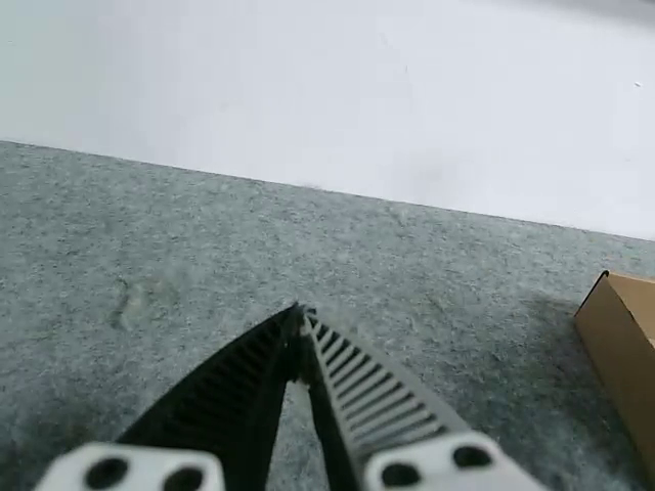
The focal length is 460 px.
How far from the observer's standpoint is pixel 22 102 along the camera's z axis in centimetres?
42.6

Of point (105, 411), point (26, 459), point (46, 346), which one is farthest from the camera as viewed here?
point (46, 346)

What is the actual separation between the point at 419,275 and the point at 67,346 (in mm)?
254

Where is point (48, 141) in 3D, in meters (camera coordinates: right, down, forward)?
(-0.269, -0.100, 0.446)

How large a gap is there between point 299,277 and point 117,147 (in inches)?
9.55

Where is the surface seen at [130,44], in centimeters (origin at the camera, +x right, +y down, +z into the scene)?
(-17.1, -17.4, 40.1)

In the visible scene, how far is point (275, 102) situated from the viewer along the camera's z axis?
433mm

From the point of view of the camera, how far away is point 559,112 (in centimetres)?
45.2

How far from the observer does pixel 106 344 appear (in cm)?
26.3

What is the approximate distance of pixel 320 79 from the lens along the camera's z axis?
1.390 feet

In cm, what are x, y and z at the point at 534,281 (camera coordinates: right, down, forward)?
(18.1, 3.2, 40.5)

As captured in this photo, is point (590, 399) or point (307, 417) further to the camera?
point (590, 399)

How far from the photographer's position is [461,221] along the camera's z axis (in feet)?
1.559

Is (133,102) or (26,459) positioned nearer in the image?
(26,459)

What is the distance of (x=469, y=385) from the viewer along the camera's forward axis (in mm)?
288

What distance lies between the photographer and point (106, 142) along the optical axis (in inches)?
17.63

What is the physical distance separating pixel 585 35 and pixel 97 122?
456 millimetres

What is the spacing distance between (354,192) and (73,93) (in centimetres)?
28.1

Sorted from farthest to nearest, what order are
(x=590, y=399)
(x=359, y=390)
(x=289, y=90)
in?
(x=289, y=90)
(x=590, y=399)
(x=359, y=390)

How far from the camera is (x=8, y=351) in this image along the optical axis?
247 mm

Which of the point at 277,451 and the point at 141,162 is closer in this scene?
the point at 277,451

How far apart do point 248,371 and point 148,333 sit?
196mm

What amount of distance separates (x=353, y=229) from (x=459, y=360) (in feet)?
0.529
